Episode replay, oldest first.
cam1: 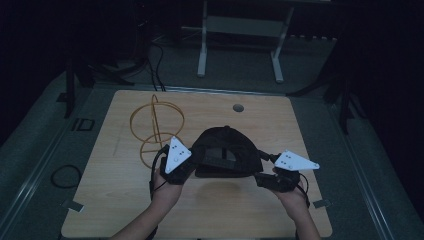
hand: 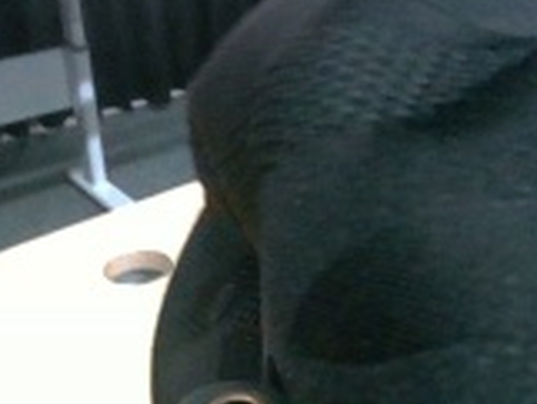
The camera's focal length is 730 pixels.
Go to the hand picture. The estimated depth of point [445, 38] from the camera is 0.3 ft.
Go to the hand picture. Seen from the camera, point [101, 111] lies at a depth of 8.1 ft.
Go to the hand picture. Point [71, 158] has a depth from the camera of 7.2 ft.
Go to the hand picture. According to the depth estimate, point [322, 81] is 0.3 ft from the camera.
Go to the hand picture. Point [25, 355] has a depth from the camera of 1.4 ft.
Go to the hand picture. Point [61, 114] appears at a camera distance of 7.5 ft.
